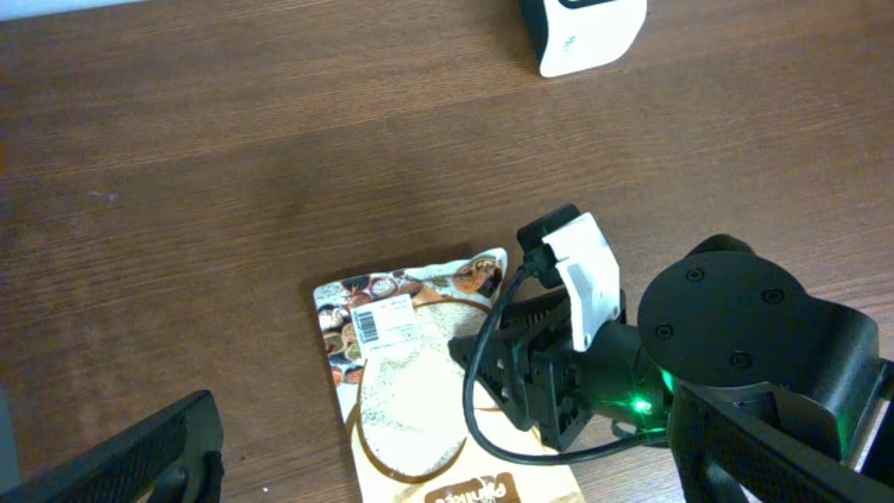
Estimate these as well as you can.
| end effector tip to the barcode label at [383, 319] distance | 26.8 cm |
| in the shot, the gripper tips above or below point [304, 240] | below |
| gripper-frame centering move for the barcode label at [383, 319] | left 5.1 cm; down 13.3 cm |
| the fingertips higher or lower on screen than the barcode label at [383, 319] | lower |
